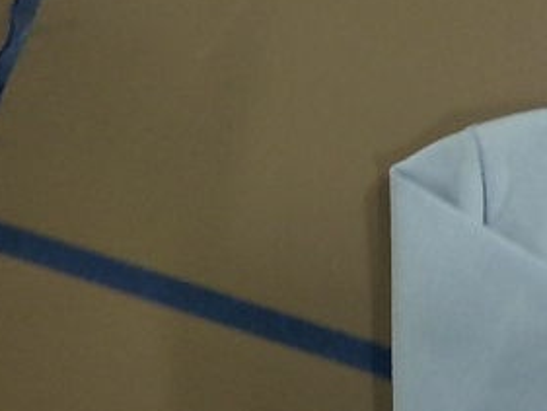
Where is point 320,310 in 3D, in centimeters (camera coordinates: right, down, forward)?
(1.6, 3.6, 30.7)

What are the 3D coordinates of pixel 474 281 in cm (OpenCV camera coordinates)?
(6.8, 2.6, 30.4)

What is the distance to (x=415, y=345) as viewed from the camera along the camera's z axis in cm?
30.2

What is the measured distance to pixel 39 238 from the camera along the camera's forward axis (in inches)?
12.25

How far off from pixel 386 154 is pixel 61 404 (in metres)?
0.14

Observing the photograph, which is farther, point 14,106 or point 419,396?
point 14,106

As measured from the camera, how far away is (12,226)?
312mm

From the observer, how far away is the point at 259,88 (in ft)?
1.05

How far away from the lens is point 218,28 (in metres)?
0.33

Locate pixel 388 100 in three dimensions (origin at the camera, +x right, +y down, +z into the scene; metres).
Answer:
(0.041, -0.038, 0.321)

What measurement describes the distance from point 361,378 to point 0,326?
12.0 centimetres

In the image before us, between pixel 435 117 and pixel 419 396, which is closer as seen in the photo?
pixel 419 396

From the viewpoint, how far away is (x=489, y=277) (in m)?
0.30

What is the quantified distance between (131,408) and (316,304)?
0.227 feet

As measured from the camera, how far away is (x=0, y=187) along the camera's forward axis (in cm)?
31.4

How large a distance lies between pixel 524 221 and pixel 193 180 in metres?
0.12

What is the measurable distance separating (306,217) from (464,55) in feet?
0.27

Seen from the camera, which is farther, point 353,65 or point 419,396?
point 353,65

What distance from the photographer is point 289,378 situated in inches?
11.91

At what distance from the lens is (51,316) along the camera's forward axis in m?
0.31

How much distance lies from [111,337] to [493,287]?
0.13 meters
